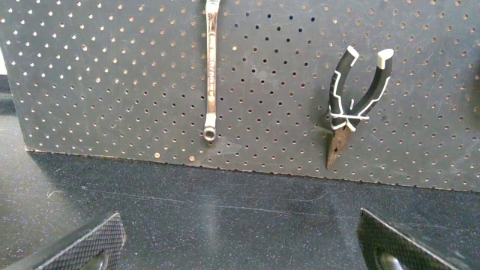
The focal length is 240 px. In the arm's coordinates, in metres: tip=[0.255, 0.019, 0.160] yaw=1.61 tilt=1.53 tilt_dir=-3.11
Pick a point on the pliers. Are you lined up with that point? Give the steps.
Pliers: pixel (347, 116)
Where the gripper would land if it went straight down: below the image
Offset right in the image ≈ 0.123 m
Offset up in the image ≈ 0.198 m
Image right, in the arm's axes = (cos(yaw), sin(yaw)) = (cos(1.61), sin(1.61)) = (-0.039, 0.999)
Image up, in the arm's axes = (-sin(yaw), cos(yaw)) = (-0.999, -0.039)
Move = offset right · image right + offset up · image up = 0.123 · (-0.039, 0.999) + 0.198 · (-0.999, -0.039) = (-0.203, 0.115) m
New position = tip + move = (0.255, 0.019) + (-0.203, 0.115) = (0.052, 0.134) m
Distance to move = √((-0.203)² + 0.115²) = 0.233 m
Lined up (within 0.02 m)? 0.233 ≥ 0.02, so no
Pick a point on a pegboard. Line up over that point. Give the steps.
Pegboard: pixel (106, 57)
Where the gripper would land if it went straight down: below the image
Offset right in the image ≈ -0.184 m
Offset up in the image ≈ 0.249 m
Image right, in the arm's axes = (cos(yaw), sin(yaw)) = (cos(1.61), sin(1.61)) = (-0.039, 0.999)
Image up, in the arm's axes = (-sin(yaw), cos(yaw)) = (-0.999, -0.039)
Move = offset right · image right + offset up · image up = -0.184 · (-0.039, 0.999) + 0.249 · (-0.999, -0.039) = (-0.242, -0.194) m
New position = tip + move = (0.255, 0.019) + (-0.242, -0.194) = (0.013, -0.175) m
Distance to move = √((-0.242)² + (-0.194)²) = 0.310 m
Lined up to begin with (within 0.02 m)? 0.310 ≥ 0.02, so no
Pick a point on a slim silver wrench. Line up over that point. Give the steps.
Slim silver wrench: pixel (211, 57)
Where the gripper would land if it went straight down: below the image
Offset right in the image ≈ -0.045 m
Offset up in the image ≈ 0.238 m
Image right, in the arm's axes = (cos(yaw), sin(yaw)) = (cos(1.61), sin(1.61)) = (-0.039, 0.999)
Image up, in the arm's axes = (-sin(yaw), cos(yaw)) = (-0.999, -0.039)
Move = offset right · image right + offset up · image up = -0.045 · (-0.039, 0.999) + 0.238 · (-0.999, -0.039) = (-0.236, -0.054) m
New position = tip + move = (0.255, 0.019) + (-0.236, -0.054) = (0.019, -0.035) m
Distance to move = √((-0.236)² + (-0.054)²) = 0.242 m
Lined up to begin with (within 0.02 m)? 0.242 ≥ 0.02, so no
